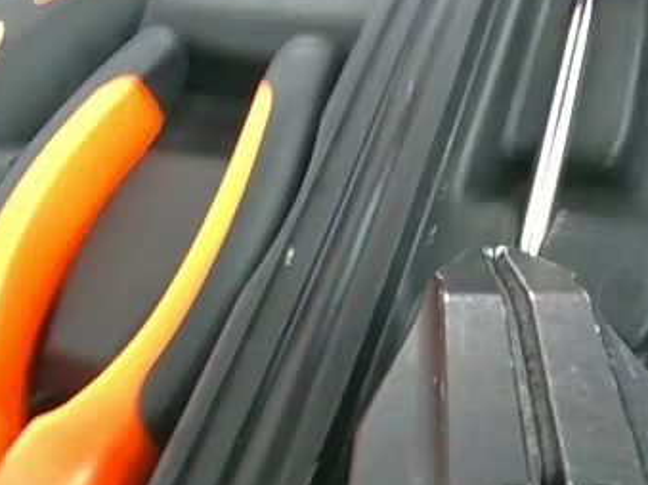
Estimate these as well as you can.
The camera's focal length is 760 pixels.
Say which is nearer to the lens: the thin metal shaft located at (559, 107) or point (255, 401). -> Point (255, 401)
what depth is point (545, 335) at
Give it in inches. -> 3 in
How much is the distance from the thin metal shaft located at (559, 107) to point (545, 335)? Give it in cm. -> 7 cm
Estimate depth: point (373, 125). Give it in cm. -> 12 cm
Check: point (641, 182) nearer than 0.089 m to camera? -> No
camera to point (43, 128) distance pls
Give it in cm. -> 15 cm
